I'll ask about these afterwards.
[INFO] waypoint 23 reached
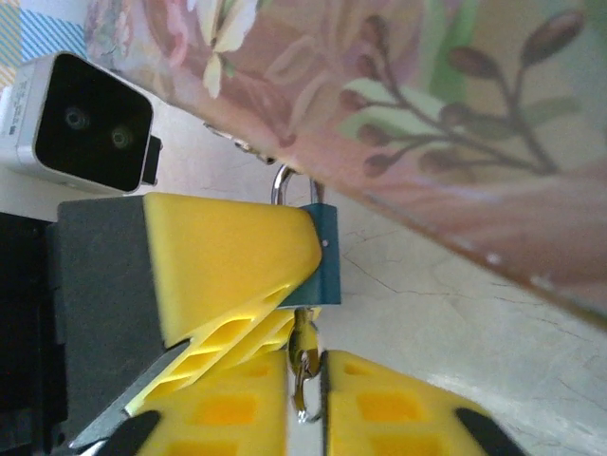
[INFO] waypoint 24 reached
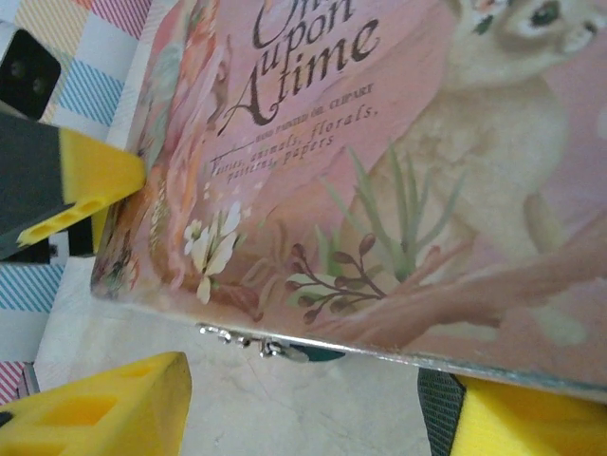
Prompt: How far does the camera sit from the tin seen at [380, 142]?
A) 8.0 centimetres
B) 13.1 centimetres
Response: A

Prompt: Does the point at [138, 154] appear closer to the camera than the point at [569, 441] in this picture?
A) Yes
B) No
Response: B

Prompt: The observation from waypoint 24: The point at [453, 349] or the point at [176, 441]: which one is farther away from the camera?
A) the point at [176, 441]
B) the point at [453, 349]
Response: A

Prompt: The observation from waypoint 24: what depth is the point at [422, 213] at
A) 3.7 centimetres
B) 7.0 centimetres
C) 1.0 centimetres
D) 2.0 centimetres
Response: B

